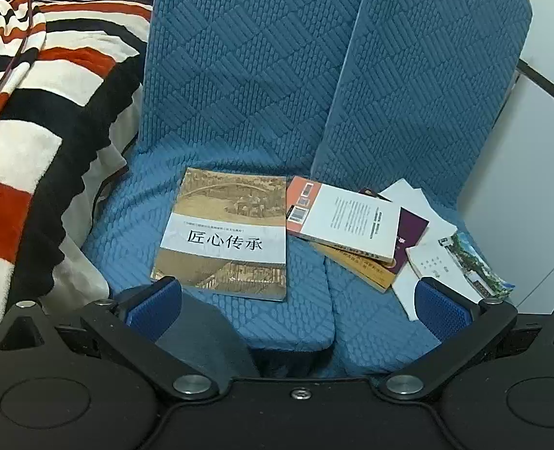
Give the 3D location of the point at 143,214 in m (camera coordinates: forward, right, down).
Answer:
(0.570, -0.219, -0.014)

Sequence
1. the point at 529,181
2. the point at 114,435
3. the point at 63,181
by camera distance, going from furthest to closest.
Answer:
the point at 529,181 → the point at 63,181 → the point at 114,435

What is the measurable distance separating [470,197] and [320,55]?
54.3 centimetres

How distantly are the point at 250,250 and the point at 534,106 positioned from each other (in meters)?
0.673

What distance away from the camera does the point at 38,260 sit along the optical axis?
0.339 metres

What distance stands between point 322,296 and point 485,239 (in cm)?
51.3

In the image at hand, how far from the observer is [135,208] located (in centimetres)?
57.4

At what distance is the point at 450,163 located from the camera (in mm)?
719

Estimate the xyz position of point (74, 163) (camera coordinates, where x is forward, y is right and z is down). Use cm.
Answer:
(45.6, -29.0, -8.2)

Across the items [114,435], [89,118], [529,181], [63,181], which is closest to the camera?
[114,435]

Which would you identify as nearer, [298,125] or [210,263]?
[210,263]

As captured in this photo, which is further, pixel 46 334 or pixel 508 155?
pixel 508 155

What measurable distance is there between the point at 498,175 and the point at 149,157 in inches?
30.77

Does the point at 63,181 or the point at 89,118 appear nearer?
the point at 63,181

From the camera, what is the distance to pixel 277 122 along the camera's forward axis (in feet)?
2.216

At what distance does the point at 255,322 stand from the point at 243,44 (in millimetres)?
458

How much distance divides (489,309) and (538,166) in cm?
74.5

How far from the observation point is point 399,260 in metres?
0.599

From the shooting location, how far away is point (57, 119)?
0.444 meters

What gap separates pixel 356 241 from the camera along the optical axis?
1.943 feet

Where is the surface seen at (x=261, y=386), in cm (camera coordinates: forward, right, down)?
(6.4, -0.3, 3.1)

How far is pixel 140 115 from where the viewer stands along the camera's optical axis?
650mm

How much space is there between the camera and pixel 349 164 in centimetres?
69.4
